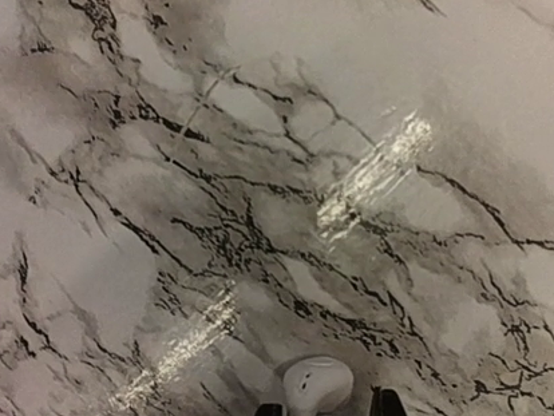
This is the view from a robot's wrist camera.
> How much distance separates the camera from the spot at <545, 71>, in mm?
115
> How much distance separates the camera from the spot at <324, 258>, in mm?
113
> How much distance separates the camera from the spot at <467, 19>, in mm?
116
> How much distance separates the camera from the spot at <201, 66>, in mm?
116
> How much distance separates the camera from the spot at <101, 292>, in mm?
113
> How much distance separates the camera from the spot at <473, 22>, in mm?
116
